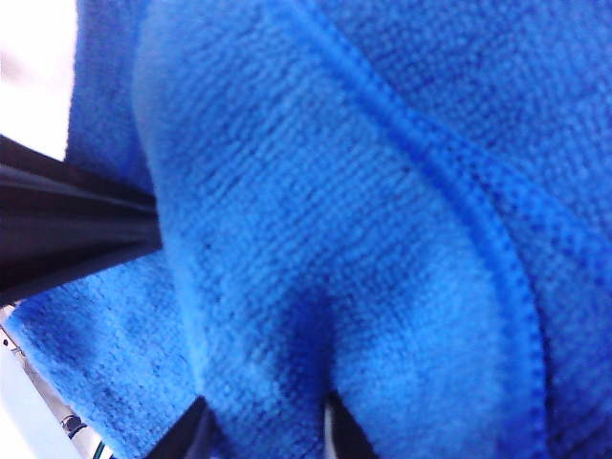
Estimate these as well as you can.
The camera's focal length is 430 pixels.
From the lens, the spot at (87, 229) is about 10.5 centimeters away.
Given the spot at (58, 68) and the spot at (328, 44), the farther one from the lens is the spot at (58, 68).
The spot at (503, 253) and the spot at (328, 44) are 4.8 centimeters apart.
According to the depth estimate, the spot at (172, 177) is 9.3 centimeters from the camera.
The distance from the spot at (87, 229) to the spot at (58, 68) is 5.8 centimeters.
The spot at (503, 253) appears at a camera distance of 7.4 centimeters.
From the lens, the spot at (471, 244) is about 7.6 centimeters away.
